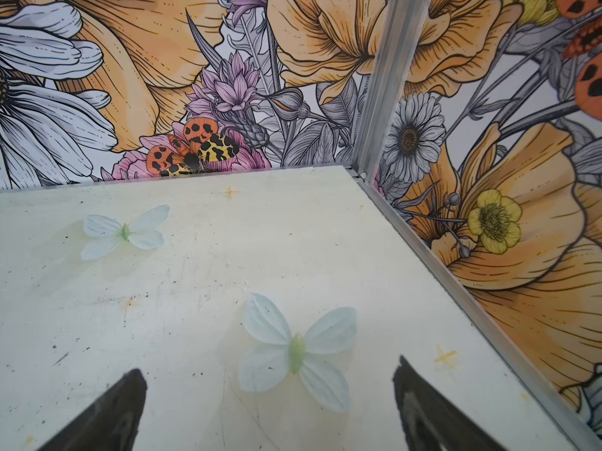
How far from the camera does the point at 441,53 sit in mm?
348

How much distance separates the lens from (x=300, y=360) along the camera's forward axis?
203mm

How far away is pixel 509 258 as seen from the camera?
0.965ft

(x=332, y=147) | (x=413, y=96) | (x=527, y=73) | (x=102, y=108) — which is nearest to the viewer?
(x=527, y=73)

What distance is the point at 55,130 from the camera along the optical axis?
325 millimetres

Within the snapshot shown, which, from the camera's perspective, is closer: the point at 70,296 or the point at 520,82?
the point at 70,296

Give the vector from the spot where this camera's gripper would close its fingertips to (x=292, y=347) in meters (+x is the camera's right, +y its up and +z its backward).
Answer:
(0.005, -0.043, -0.118)

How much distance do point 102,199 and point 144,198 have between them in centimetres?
5.7

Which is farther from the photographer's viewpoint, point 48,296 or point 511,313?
point 511,313

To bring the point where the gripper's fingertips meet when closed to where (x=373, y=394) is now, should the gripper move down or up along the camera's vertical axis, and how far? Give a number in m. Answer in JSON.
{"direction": "down", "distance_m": 0.064}

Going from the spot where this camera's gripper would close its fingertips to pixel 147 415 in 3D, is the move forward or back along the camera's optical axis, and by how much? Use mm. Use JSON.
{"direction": "forward", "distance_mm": 67}

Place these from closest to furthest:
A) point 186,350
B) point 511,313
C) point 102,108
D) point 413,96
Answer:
point 186,350 < point 511,313 < point 102,108 < point 413,96

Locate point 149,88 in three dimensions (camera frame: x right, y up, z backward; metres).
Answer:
(-0.213, 0.180, -0.336)

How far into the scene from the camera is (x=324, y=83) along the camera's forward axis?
16.27 inches

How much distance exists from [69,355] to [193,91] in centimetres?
33.5

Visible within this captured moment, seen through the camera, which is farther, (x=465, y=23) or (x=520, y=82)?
(x=465, y=23)

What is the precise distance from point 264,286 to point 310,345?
0.230ft

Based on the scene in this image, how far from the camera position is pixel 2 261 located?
23.2cm

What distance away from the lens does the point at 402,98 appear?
16.43 inches

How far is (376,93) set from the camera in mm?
432

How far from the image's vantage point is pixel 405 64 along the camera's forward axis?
15.69 inches

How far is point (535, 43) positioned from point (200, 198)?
0.380m

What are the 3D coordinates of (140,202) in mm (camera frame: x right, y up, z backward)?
(-224, 30, -328)

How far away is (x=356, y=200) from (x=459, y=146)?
0.437 feet

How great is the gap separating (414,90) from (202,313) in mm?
398

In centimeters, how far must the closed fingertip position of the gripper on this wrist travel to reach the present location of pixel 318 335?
13.7

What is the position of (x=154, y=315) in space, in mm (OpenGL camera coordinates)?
(-134, -77, -212)
